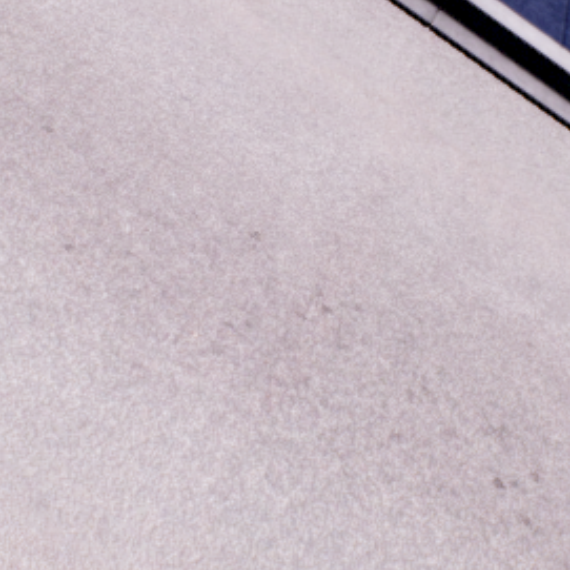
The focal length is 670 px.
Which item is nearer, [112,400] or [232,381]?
[112,400]

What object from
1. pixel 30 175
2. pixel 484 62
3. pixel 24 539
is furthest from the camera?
pixel 484 62

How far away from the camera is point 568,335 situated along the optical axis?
473 centimetres

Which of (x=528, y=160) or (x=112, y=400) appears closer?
(x=112, y=400)

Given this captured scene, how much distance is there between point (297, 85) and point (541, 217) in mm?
2195

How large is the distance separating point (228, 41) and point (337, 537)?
10.5ft

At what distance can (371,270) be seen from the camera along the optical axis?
4156mm

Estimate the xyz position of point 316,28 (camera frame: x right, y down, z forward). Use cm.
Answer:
(25, -208, 517)

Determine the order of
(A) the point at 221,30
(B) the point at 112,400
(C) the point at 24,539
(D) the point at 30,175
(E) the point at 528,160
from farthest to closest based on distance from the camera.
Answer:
(E) the point at 528,160
(A) the point at 221,30
(D) the point at 30,175
(B) the point at 112,400
(C) the point at 24,539

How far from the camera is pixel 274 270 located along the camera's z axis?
3.81 metres

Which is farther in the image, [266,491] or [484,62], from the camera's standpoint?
[484,62]

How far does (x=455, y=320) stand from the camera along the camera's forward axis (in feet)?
14.1

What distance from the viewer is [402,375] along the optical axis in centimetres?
388

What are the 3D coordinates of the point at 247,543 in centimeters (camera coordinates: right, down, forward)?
(-16, 106, 305)

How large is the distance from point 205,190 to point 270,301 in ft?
2.47

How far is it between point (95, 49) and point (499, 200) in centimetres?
315

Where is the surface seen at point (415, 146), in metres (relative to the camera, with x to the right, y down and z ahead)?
(0.98, -1.07, 4.99)

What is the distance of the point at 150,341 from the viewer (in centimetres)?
326

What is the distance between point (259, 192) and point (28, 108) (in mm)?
1400

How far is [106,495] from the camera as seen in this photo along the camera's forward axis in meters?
2.87

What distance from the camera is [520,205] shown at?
5.24 meters

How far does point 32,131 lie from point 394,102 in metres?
2.84

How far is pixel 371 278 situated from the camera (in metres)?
4.12
